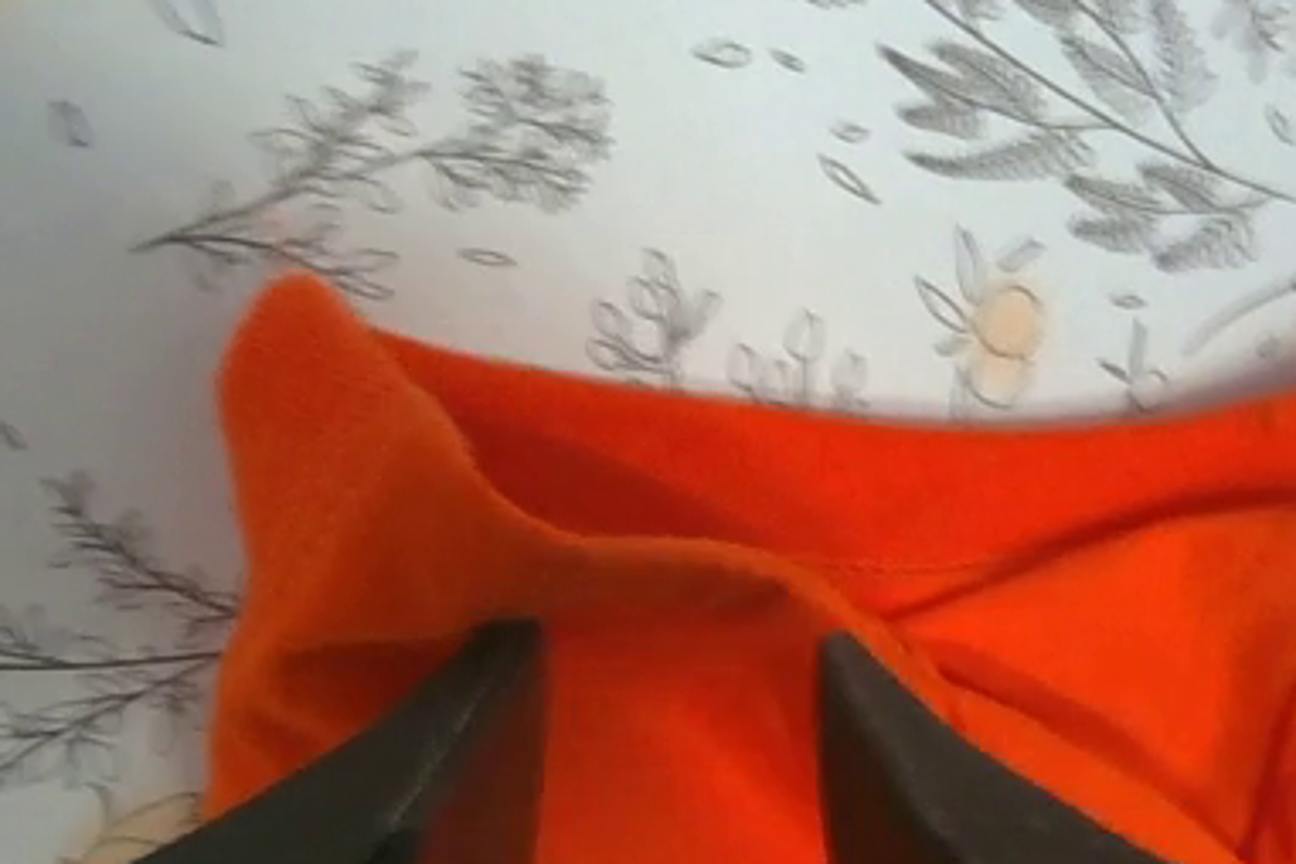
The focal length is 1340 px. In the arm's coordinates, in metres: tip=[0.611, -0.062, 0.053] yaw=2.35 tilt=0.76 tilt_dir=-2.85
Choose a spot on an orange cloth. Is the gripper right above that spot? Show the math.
Orange cloth: at (1263, 630)
Going straight down, the gripper lands at: (641, 631)
Gap right in the picture ≈ 0.104 m
Gap up in the picture ≈ -0.014 m
Picture right, in the arm's axes = (cos(yaw), sin(yaw)) = (cos(2.35), sin(2.35)) = (-0.703, 0.711)
Picture up, in the arm's axes = (-sin(yaw), cos(yaw)) = (-0.711, -0.703)
Move = gap right × picture right + gap up × picture up = 0.104 × (-0.703, 0.711) + (-0.014) × (-0.711, -0.703) = (-0.063, 0.084) m
Target = tip + move = (0.611, -0.062) + (-0.063, 0.084) = (0.548, 0.022) m
Length of the move = √((-0.063)² + 0.084²) = 0.105 m
Lined up (within 0.02 m)? 0.105 ≥ 0.02, so no
